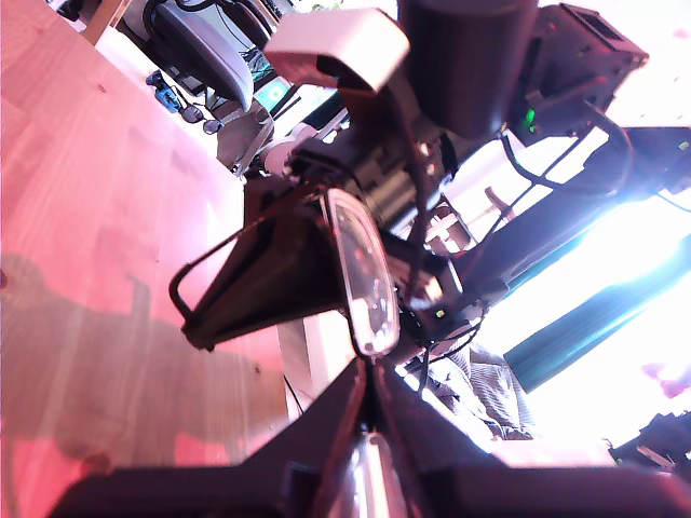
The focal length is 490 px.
1. Where along the depth axis is point column 585, row 307, counting from the camera?
a) 121.1 inches
b) 20.6 inches
c) 37.2 inches
d) 67.1 inches
a
2. what's the real distance point column 284, row 70 to point column 375, row 194
a) 4.6 inches
b) 7.4 inches
c) 2.9 inches
c
3. How far is point column 188, row 408 from me, looking through this camera?
a) 11.5 inches
b) 18.9 inches
a
4. Tell which is farther away: point column 603, row 372 or point column 487, row 116.
a) point column 487, row 116
b) point column 603, row 372
b
5. What is the distance between the camera and the dark wedge @ column 270, row 280?
a) 8.8 inches
b) 14.6 inches
c) 3.2 inches
d) 5.3 inches
a
